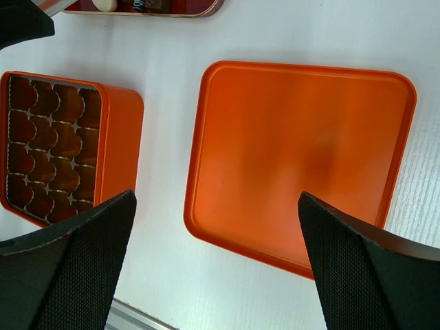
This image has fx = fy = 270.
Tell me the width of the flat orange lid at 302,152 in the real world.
191 mm

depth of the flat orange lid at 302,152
245 mm

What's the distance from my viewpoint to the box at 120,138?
292 mm

